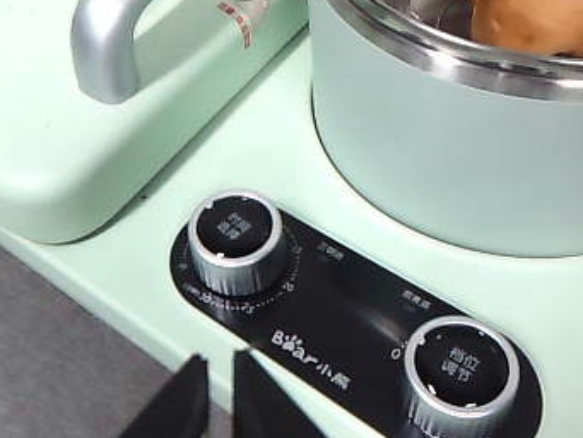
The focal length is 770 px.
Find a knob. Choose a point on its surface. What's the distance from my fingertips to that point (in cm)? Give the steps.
Where the fingertips would meet: pixel (223, 379), depth: about 12.3 cm
Knob: pixel (460, 363), depth: about 22.9 cm
Forward = object depth - fingertip depth = 22.9 - 12.3 = 10.6 cm
Right of the fingertips: about 7.1 cm
Down from the fingertips: about 2.1 cm
Total distance = sqrt(forward^2 + right^2 + down^2) = sqrt(10.6^2 + 7.1^2 + 2.1^2) = 12.9 cm
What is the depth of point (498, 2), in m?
0.26
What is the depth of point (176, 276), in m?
0.28
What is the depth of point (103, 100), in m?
0.29
